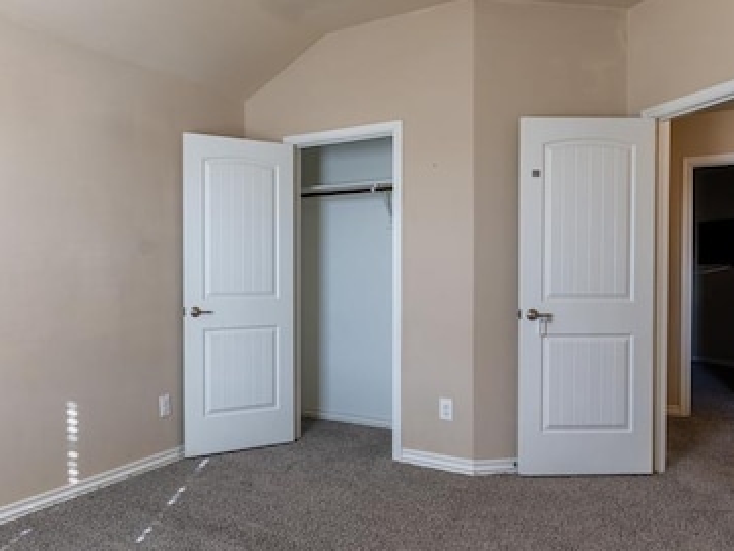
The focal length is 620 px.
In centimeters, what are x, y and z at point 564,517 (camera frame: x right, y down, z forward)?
(87, 109, 285)

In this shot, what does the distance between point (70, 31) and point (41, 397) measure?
1.77m

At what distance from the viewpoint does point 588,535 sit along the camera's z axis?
2655mm

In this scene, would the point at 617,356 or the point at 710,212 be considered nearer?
the point at 617,356

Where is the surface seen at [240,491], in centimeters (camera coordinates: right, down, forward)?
(-65, 110, 308)

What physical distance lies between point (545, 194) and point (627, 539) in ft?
5.57

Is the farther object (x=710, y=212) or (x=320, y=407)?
(x=710, y=212)

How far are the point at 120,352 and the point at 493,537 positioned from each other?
2065 mm

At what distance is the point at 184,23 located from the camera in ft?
10.4

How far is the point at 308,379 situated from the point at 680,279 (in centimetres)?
295

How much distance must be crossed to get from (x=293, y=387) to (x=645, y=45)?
2809 mm

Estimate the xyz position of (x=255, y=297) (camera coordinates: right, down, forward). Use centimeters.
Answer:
(-71, 14, 379)

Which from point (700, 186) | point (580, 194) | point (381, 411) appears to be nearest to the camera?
point (580, 194)

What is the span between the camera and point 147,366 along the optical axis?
3380 mm

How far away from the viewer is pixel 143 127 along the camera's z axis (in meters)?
3.34

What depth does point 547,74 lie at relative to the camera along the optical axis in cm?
348

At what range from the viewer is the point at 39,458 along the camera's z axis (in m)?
2.79

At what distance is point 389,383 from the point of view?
4.43 meters

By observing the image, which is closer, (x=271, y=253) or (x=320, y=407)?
(x=271, y=253)

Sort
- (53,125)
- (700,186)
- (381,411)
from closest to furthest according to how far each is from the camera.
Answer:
(53,125), (381,411), (700,186)

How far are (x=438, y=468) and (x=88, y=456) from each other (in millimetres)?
1890

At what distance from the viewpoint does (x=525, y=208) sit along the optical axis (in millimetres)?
3392

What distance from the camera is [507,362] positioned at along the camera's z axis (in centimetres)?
348
